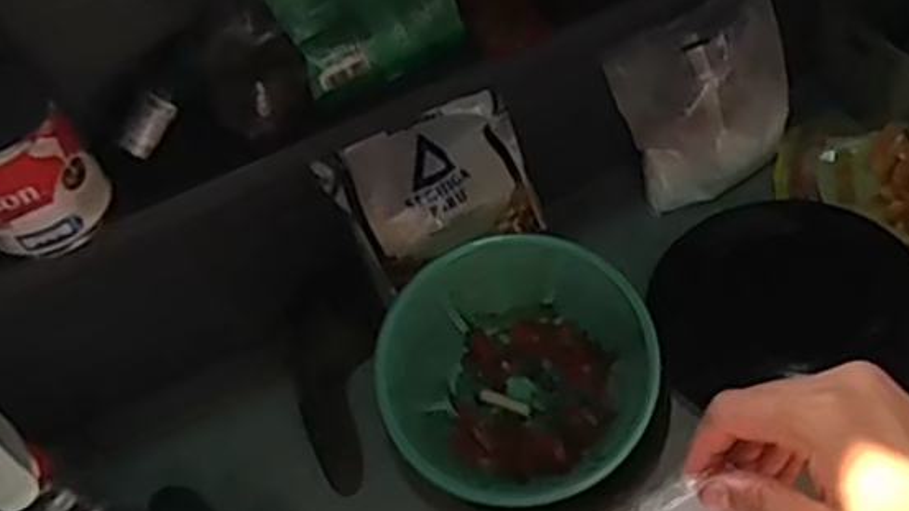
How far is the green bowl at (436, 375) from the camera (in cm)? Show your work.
Opposite edges: (373, 371), (662, 371)
Real span: about 21.1 cm
Apparent span = 662 - 373 = 289 px
Focal length: about 950 px
Distance from the camera = focal length * real span / apparent span = 950 * 21.1 / 289 = 69.4 cm
